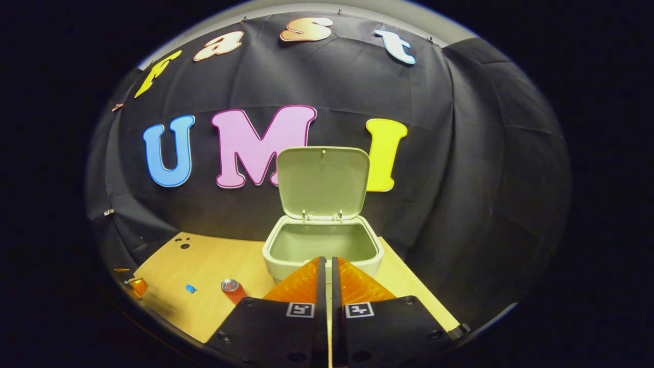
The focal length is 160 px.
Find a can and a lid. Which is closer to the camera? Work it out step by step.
Can: pixel (232, 289), depth ~ 27.8 cm
Lid: pixel (321, 171), depth ~ 33.3 cm
Comparison: 27.8 < 33.3
Closer: can
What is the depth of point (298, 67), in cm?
38.5
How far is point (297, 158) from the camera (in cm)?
31.7
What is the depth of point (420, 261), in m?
0.69
